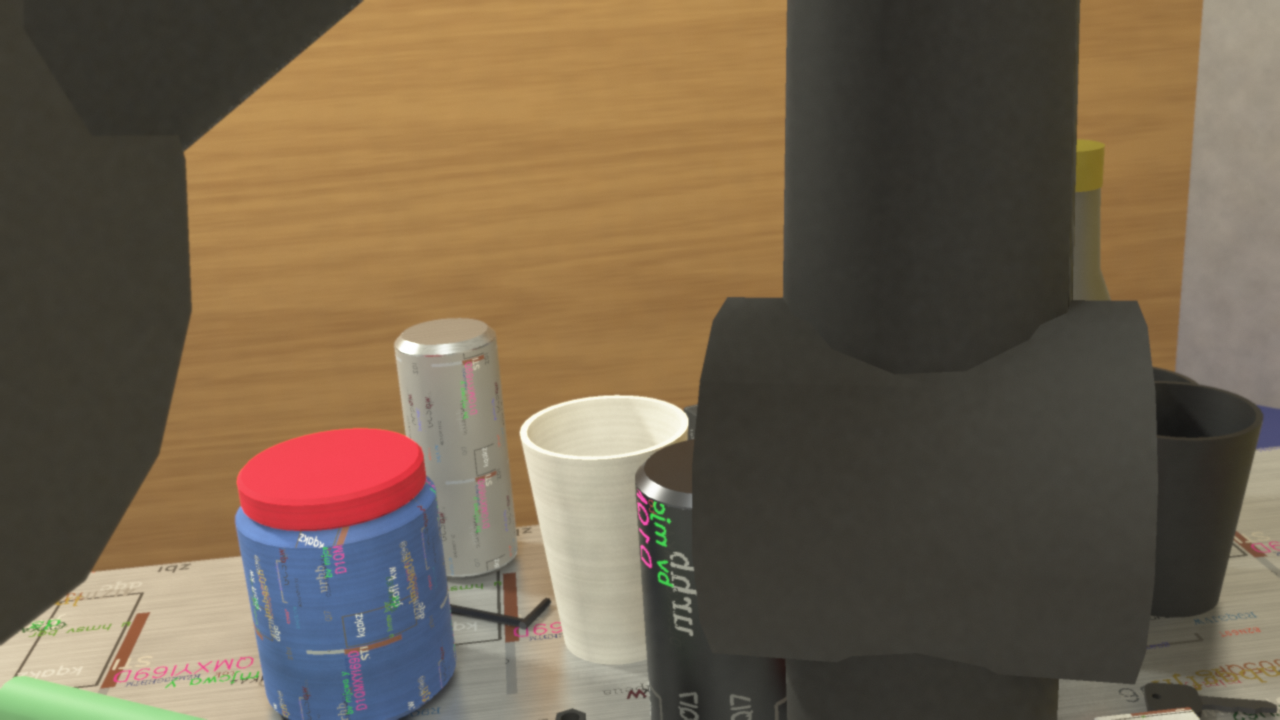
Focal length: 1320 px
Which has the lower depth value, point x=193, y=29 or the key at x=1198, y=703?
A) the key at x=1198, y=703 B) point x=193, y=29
B
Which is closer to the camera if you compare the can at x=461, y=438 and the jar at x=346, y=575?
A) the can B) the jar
B
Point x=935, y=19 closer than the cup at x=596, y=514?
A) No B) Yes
B
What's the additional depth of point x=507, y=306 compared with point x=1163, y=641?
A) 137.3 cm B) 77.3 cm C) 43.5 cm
C
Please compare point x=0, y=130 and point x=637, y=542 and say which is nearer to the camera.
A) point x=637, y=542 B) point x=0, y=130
B
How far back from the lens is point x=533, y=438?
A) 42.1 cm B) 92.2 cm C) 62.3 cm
C
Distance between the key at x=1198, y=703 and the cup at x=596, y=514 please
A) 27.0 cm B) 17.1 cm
A
